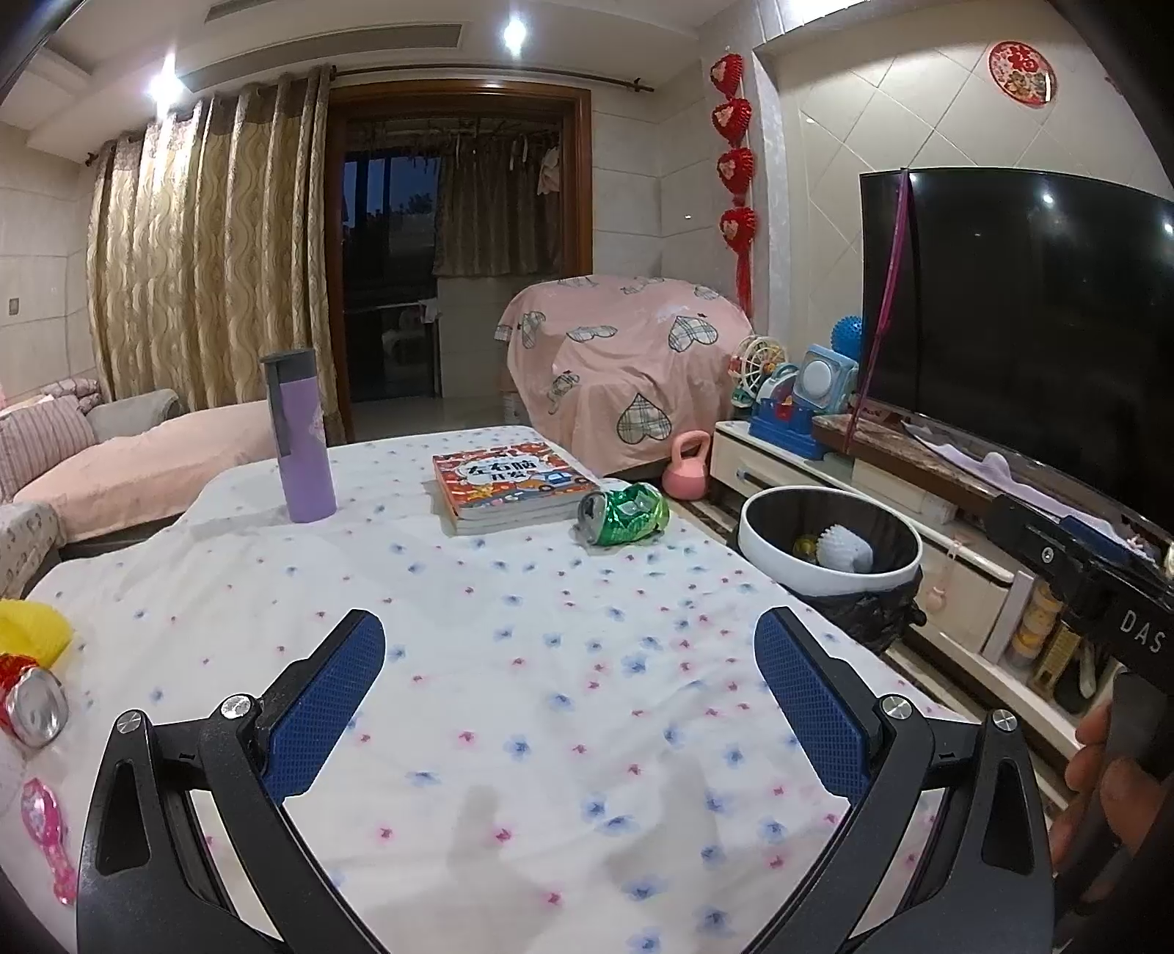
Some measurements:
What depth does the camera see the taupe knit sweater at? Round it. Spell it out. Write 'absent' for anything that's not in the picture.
absent
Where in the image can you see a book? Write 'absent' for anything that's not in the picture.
[511, 485]
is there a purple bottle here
yes
